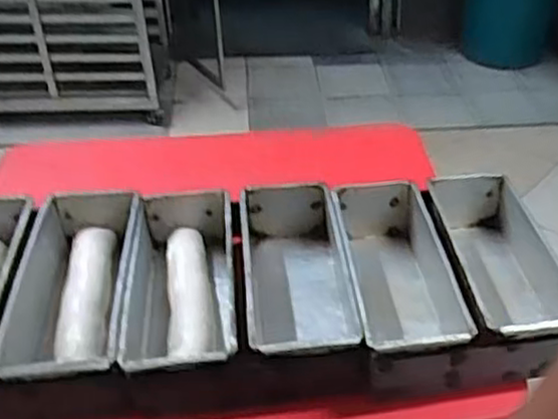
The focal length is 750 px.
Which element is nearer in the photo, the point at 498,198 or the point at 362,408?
the point at 362,408

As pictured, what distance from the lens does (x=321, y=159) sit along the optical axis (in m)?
1.670

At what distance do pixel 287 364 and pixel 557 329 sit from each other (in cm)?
32.5

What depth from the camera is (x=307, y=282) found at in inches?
43.48

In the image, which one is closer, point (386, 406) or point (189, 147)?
point (386, 406)

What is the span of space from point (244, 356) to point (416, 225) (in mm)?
405

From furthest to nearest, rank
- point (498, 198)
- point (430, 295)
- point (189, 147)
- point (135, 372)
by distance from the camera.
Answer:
point (189, 147) > point (498, 198) > point (430, 295) > point (135, 372)

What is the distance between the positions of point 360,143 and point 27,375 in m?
0.985

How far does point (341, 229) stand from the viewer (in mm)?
1069

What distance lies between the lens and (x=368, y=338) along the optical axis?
2.825ft

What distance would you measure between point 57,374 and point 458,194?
649mm

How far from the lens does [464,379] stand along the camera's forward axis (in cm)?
90.1

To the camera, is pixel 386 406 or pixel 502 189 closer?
pixel 386 406

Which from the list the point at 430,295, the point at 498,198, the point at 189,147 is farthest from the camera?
the point at 189,147

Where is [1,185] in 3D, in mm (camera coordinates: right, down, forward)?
(-494, -39, 1462)

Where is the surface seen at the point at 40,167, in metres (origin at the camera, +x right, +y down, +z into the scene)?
(-0.429, -0.073, 1.471)

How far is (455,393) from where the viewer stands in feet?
2.980

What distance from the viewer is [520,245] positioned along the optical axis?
1138 millimetres

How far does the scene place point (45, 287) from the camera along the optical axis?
114.6 cm

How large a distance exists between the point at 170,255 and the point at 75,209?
166mm

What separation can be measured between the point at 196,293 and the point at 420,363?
35.6 cm

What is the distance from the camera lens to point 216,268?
3.744ft

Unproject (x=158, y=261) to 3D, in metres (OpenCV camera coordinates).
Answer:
(-0.176, 0.080, 1.156)
